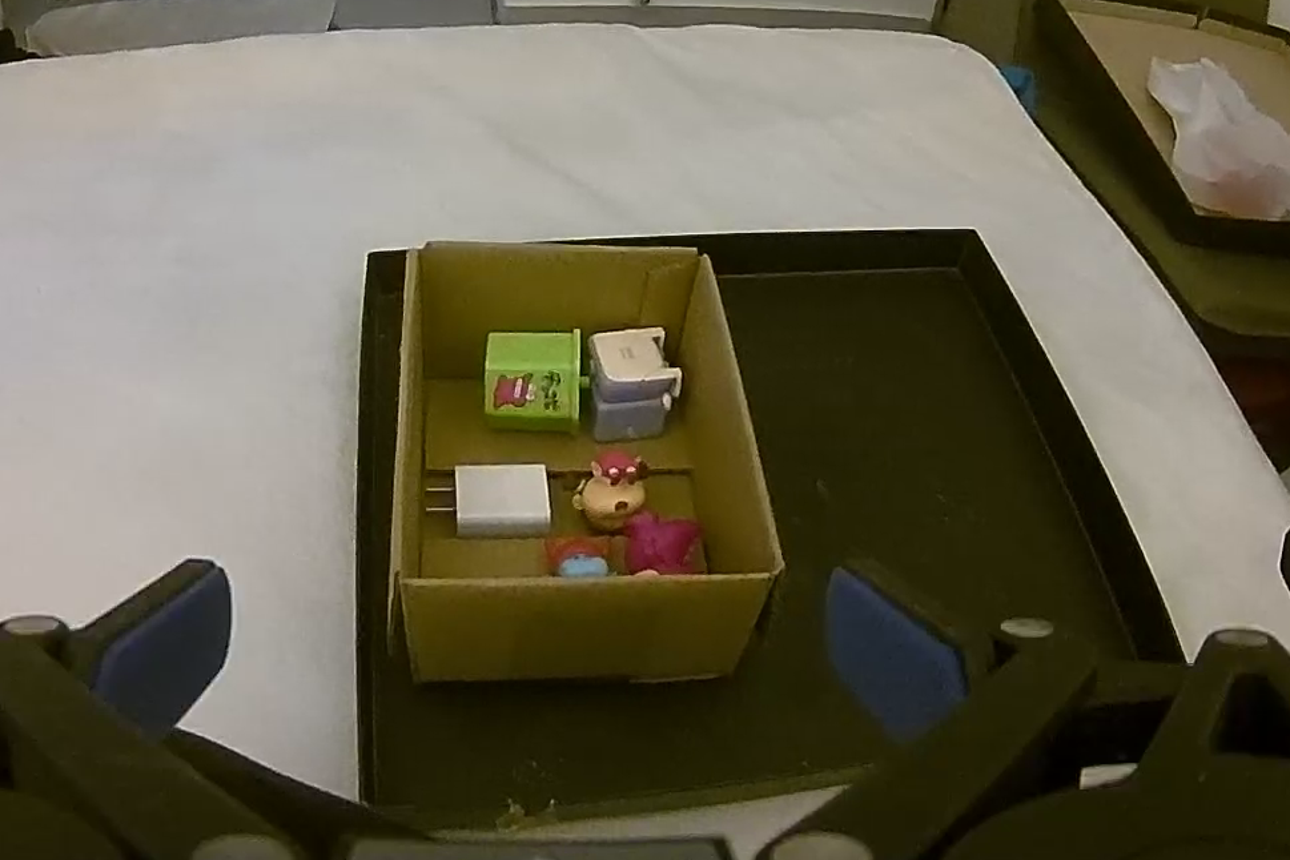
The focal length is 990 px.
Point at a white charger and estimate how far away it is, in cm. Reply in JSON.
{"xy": [499, 498], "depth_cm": 47.6}
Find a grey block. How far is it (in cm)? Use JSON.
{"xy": [633, 380], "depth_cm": 49.7}
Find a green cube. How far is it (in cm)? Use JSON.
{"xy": [529, 382], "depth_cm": 49.4}
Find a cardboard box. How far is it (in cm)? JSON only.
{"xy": [582, 606], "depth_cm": 37.2}
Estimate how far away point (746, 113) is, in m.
0.81
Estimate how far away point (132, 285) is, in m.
0.63
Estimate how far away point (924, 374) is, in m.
0.58
